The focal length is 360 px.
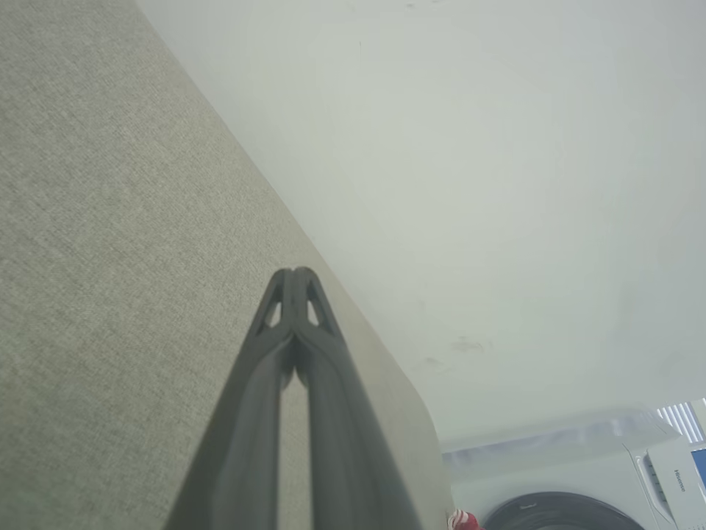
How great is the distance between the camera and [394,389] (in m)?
0.51

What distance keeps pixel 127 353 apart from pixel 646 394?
1286mm

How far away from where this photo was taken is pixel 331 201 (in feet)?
2.13

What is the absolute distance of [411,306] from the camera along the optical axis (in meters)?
0.82

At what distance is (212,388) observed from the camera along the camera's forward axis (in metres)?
0.20

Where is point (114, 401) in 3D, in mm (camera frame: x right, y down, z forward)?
(-106, 61, 150)

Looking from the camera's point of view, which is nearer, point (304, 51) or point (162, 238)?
point (162, 238)

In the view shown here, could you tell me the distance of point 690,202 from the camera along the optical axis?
69.7 centimetres

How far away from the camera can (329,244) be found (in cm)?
70.7

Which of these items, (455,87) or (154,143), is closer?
(154,143)

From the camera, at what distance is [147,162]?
0.737 ft

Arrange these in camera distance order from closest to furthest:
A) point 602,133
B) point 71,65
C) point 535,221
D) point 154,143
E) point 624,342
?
point 71,65 → point 154,143 → point 602,133 → point 535,221 → point 624,342

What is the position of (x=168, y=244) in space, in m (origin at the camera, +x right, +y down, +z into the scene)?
(-0.114, -0.013, 0.213)

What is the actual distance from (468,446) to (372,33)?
1.21m

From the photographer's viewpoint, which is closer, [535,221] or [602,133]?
[602,133]

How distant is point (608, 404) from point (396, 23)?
1127 mm

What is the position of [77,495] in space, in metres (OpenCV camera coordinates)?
(-0.105, 0.090, 0.126)

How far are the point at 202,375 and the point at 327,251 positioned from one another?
52.5 cm

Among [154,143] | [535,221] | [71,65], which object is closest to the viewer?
[71,65]

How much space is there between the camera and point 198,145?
0.30 m

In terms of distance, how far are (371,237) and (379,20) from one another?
35.6cm

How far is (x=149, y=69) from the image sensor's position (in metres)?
0.27

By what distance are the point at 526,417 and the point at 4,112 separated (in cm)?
128.6
